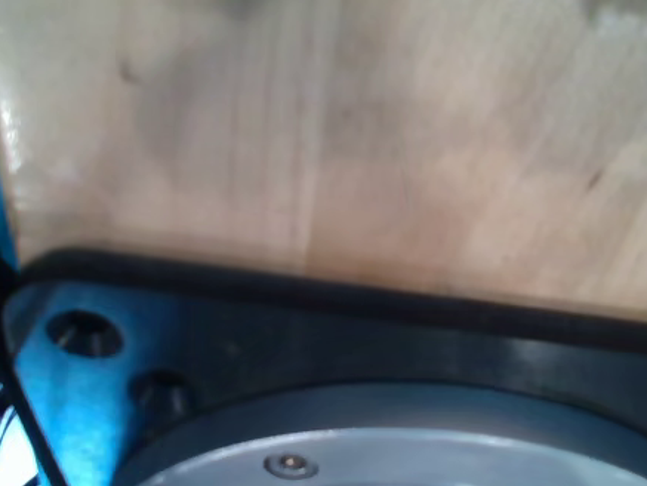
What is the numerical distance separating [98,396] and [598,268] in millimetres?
84

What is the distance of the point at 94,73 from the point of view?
0.113 metres

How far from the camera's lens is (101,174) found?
0.125 m

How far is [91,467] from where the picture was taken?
167 mm

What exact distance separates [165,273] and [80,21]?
4.1 cm

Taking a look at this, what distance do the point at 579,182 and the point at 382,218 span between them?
0.026m

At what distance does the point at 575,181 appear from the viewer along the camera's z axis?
12.0 cm

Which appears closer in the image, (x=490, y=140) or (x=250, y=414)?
(x=490, y=140)

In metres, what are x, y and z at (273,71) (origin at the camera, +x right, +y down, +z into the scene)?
(-0.006, -0.021, 0.111)

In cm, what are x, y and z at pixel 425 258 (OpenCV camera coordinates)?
(1.5, 0.2, 13.2)

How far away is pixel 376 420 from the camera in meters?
0.131

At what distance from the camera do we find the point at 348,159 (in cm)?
12.0

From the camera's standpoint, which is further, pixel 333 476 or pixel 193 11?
pixel 333 476

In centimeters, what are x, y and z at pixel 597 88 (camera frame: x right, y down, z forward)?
(3.3, -1.8, 11.0)

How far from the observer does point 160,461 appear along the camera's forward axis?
0.144m

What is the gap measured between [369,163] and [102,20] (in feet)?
0.124

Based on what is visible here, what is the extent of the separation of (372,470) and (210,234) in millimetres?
44

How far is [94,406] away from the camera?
0.507 ft

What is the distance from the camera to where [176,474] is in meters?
0.144

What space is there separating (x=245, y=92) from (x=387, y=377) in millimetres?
48

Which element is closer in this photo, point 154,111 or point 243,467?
point 154,111
